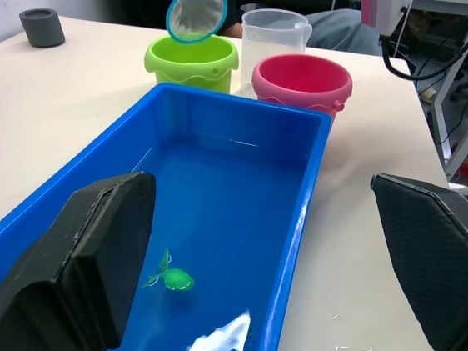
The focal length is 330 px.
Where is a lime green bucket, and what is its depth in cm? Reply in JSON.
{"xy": [201, 64], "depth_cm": 37.3}
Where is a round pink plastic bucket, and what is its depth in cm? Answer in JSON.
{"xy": [311, 82], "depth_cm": 41.5}
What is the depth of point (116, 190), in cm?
7.2
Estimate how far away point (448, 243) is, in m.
0.066
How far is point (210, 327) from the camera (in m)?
0.229
